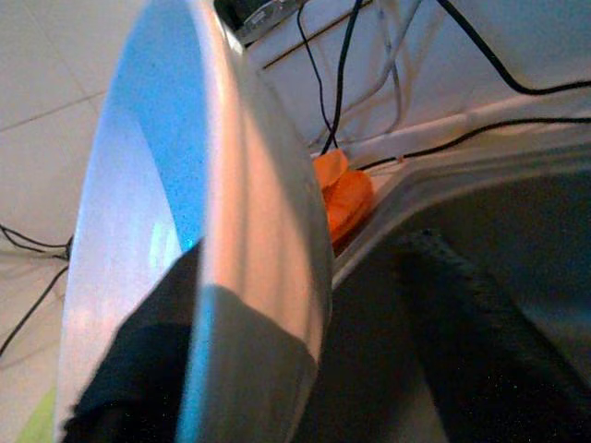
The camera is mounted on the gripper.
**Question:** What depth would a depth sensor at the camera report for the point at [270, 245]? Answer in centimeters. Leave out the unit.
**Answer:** 6.2

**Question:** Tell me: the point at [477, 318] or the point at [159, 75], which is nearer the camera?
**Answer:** point at [477, 318]

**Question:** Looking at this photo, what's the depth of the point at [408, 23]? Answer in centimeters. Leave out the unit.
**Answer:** 40.5

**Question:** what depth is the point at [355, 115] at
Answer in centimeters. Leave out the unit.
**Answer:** 52.9

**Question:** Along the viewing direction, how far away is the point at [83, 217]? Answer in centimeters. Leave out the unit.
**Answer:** 19.1

